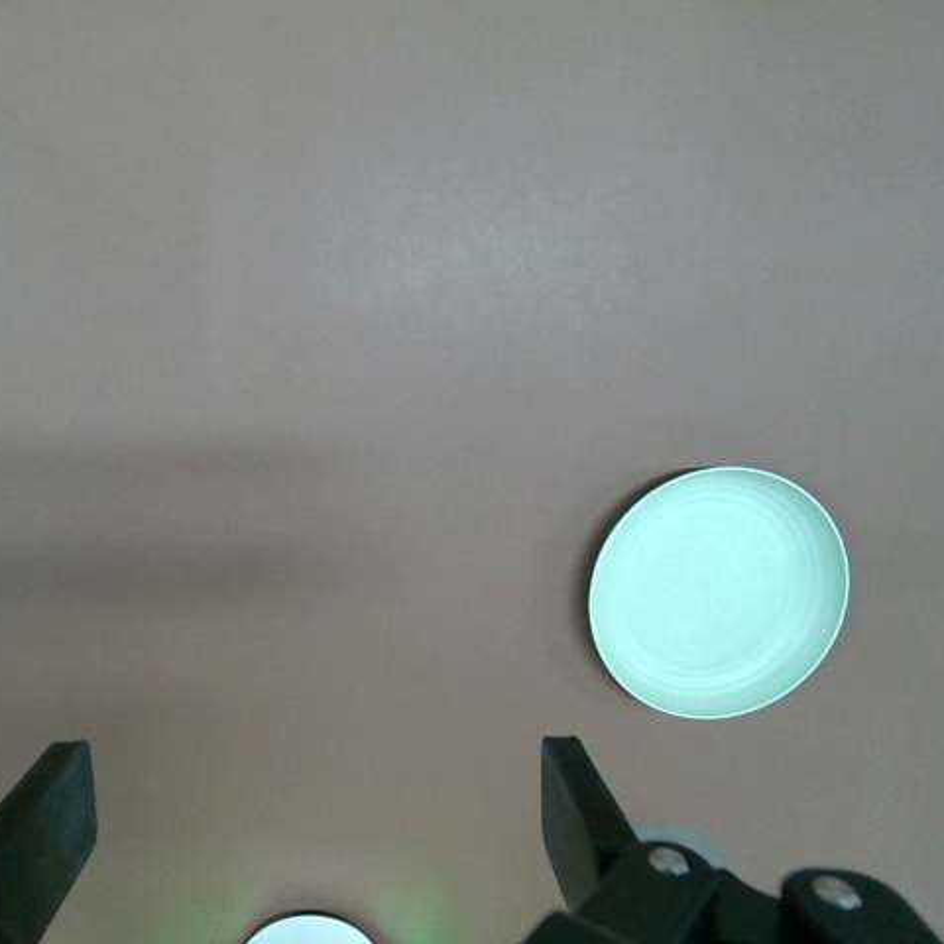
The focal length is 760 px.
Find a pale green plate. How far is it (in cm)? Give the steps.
Pixel: (720, 581)
Edge pixels: (624, 687), (814, 498)
Size in the image = √((814 − 624)² + (687 − 498)²) = 268 px
Physical size ≈ 22.5 cm
Distance from the camera = focal length × physical size / size in the image = 760 × 22.5 / 268 = 63.8 cm
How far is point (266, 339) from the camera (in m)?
0.613
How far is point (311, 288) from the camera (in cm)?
60.6
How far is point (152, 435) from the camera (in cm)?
62.7
